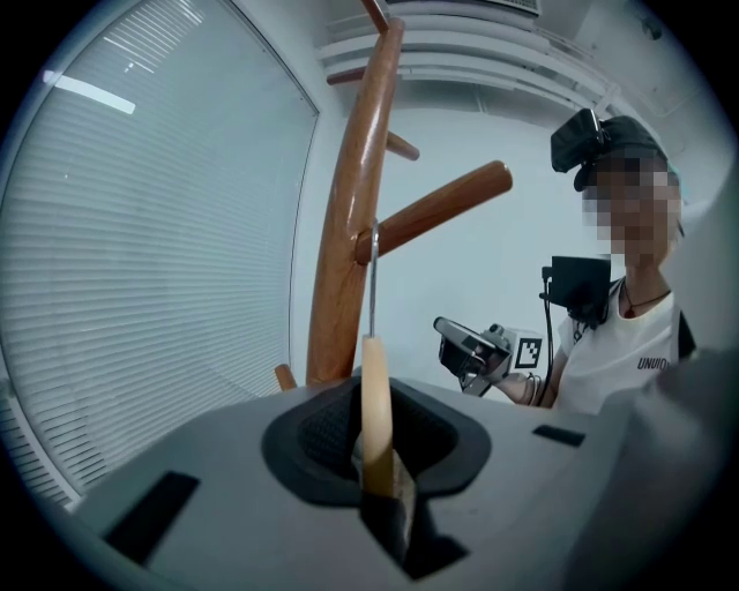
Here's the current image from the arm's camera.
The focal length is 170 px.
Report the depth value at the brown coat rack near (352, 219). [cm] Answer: 11.1 cm
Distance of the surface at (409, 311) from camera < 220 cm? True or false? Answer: true
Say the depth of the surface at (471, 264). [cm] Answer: 84.8 cm
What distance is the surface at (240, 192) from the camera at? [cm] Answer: 51.4 cm
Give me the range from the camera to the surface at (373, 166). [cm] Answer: 10.4 cm
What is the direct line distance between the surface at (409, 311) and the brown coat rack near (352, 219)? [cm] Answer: 86.7 cm
